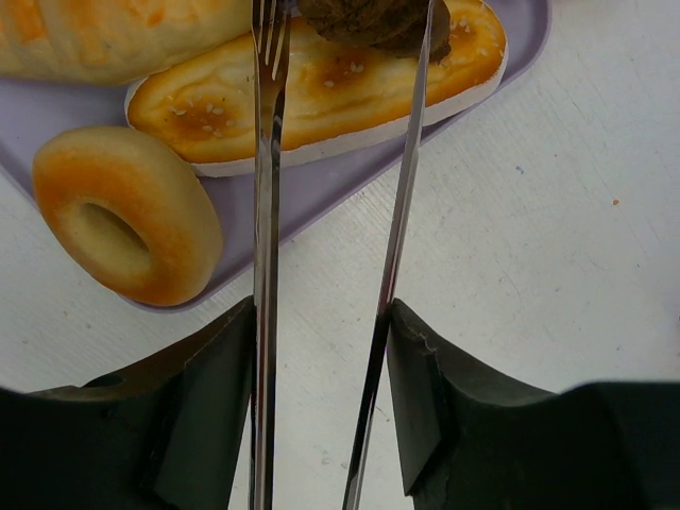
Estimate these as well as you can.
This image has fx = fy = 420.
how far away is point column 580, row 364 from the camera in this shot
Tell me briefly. The depth of point column 580, row 364 is 33.0 cm.
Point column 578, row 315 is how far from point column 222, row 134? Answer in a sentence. Going straight from point column 222, row 134 to point column 578, row 315 covers 28.7 cm.
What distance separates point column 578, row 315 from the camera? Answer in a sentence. In camera coordinates, point column 578, row 315 has a depth of 31.8 cm.
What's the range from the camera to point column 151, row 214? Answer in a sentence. Point column 151, row 214 has a depth from the camera of 18.5 cm.
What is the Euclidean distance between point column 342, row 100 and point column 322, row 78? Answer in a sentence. The 3D distance between point column 342, row 100 and point column 322, row 78 comes to 1.4 cm.
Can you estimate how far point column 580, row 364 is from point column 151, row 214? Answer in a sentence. distance from point column 151, row 214 to point column 580, row 364 is roughly 32.9 cm
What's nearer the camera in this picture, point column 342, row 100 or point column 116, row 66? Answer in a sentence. Depth-wise, of point column 342, row 100 and point column 116, row 66, the nearer is point column 116, row 66.
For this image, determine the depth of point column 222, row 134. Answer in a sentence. Seen from the camera, point column 222, row 134 lies at a depth of 19.7 cm.
